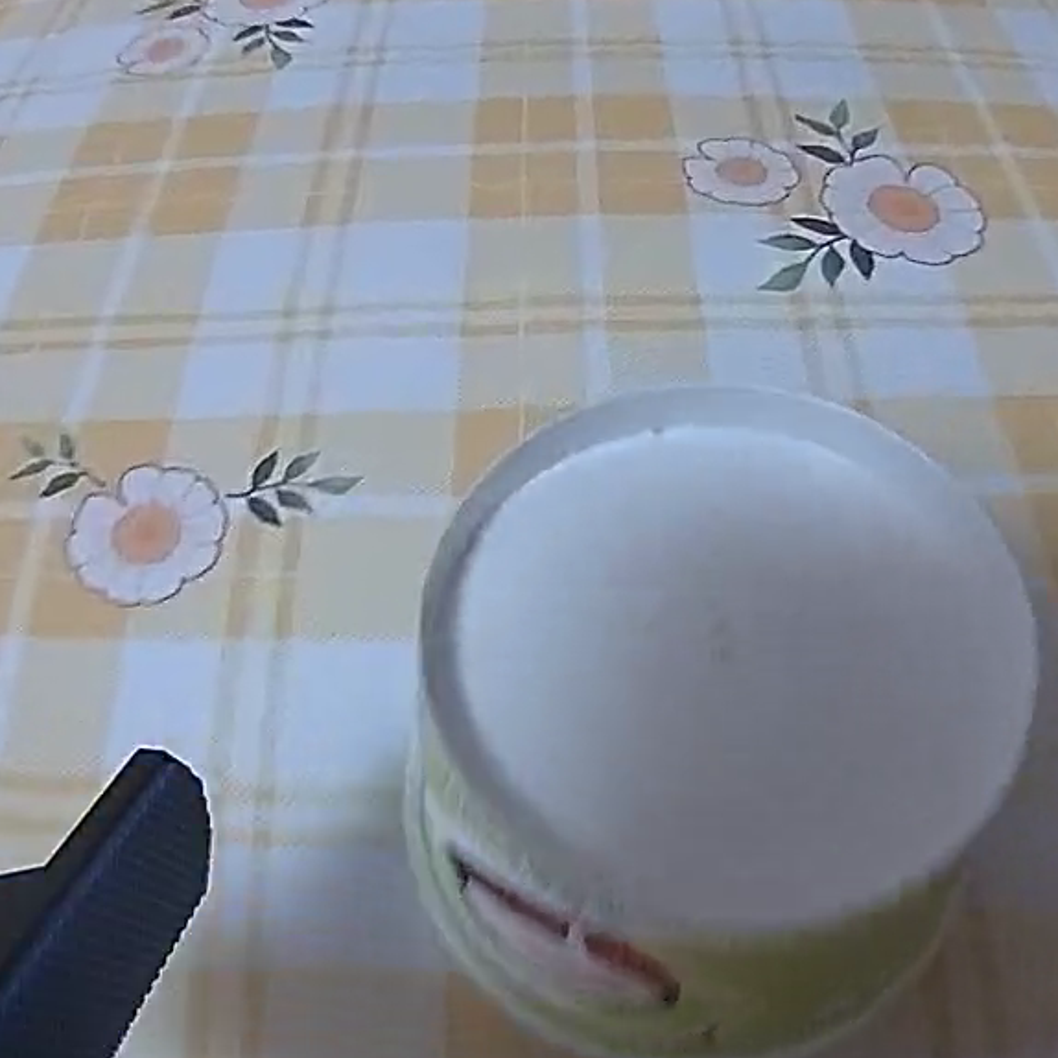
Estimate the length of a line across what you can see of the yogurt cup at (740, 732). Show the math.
Real size ≈ 6.6 cm
Edge pixels: (425, 711), (1023, 751)
Size in the image = √((1023 - 425)² + (751 - 711)²) = 599 px
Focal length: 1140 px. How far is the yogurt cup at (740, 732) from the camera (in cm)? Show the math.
Depth = focal length × real size / size in the image = 1140 × 6.6 / 599 = 12.6 cm
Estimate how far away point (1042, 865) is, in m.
0.158
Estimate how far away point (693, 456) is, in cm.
14.2
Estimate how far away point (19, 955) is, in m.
0.071
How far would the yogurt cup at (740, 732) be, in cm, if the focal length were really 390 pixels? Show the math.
Depth = focal length × real size / size in the image = 390 × 6.6 / 599 = 4.3 cm
